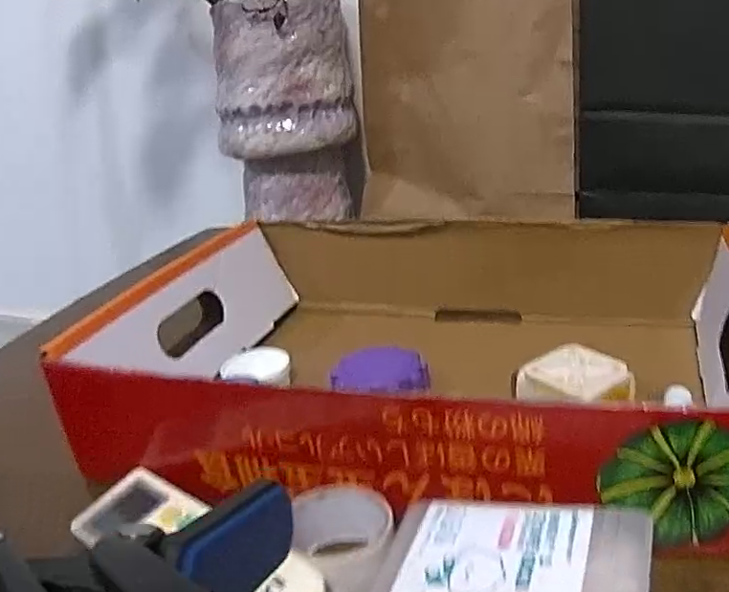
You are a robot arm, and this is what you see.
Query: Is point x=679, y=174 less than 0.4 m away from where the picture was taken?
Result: no
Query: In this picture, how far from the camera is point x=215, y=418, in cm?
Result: roughly 28.5 cm
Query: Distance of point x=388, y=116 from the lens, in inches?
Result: roughly 25.3 in
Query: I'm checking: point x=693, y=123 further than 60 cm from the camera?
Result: no
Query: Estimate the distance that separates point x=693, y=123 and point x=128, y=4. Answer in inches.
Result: roughly 25.9 in
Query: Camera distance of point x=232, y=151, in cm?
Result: roughly 63.9 cm
